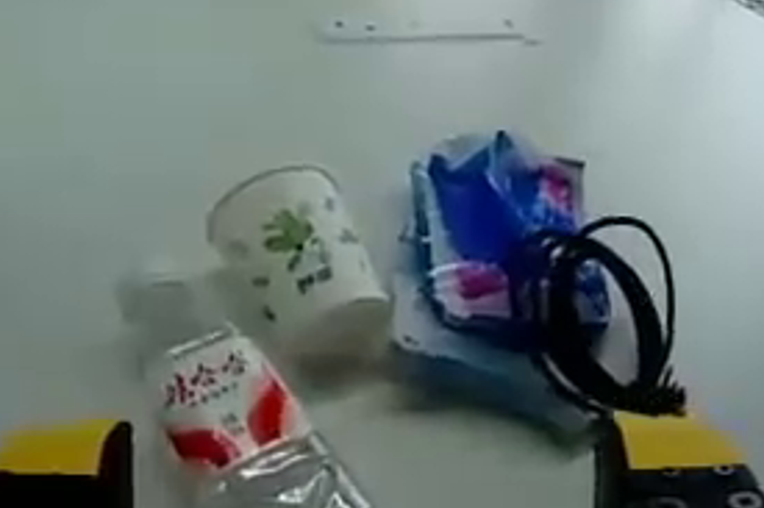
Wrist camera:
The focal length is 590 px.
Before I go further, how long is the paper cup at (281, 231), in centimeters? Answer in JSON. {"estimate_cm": 9.6}
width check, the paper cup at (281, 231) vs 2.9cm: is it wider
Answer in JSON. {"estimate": true}
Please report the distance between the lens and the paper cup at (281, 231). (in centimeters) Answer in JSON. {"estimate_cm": 26.5}
